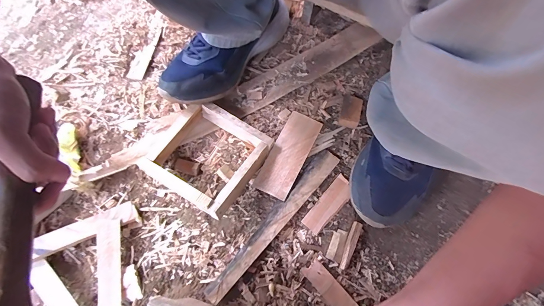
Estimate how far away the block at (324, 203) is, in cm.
46.0
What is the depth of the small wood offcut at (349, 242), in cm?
43.7
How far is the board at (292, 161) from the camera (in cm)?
48.7
